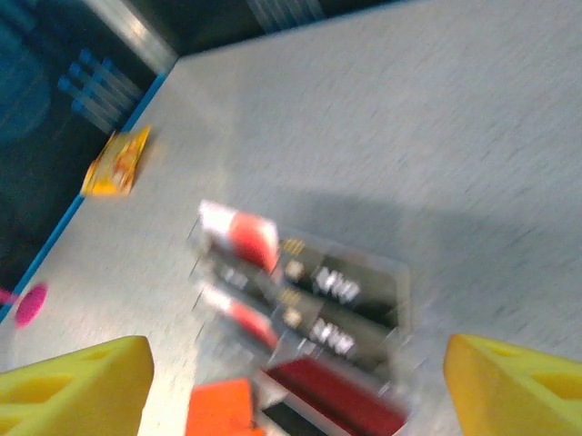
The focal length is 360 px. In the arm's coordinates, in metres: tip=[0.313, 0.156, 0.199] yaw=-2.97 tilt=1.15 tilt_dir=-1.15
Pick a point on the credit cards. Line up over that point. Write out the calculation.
Credit cards: pixel (300, 291)
Spot straight below the gripper: (438, 426)
Offset right in the picture ≈ -0.053 m
Offset up in the picture ≈ 0.070 m
Picture right, in the arm's axes = (cos(yaw), sin(yaw)) = (cos(-2.97), sin(-2.97)) = (-0.985, -0.171)
Picture up, in the arm's axes = (-sin(yaw), cos(yaw)) = (0.171, -0.985)
Move = offset right × picture right + offset up × picture up = -0.053 × (-0.985, -0.171) + 0.070 × (0.171, -0.985) = (0.064, -0.060) m
New position = tip + move = (0.313, 0.156) + (0.064, -0.060) = (0.377, 0.096) m
Distance to move = √(0.064² + (-0.060)²) = 0.088 m
Lined up before moving (within 0.02 m)? 0.088 ≥ 0.02, so no
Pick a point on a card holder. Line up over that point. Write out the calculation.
Card holder: pixel (220, 410)
Spot straight below the gripper: (438, 426)
Offset right in the picture ≈ -0.166 m
Offset up in the picture ≈ 0.019 m
Picture right, in the arm's axes = (cos(yaw), sin(yaw)) = (cos(-2.97), sin(-2.97)) = (-0.985, -0.171)
Picture up, in the arm's axes = (-sin(yaw), cos(yaw)) = (0.171, -0.985)
Move = offset right × picture right + offset up × picture up = -0.166 × (-0.985, -0.171) + 0.019 × (0.171, -0.985) = (0.167, 0.010) m
New position = tip + move = (0.313, 0.156) + (0.167, 0.010) = (0.480, 0.166) m
Distance to move = √(0.167² + 0.010²) = 0.167 m
Lined up before moving (within 0.02 m)? 0.167 ≥ 0.02, so no
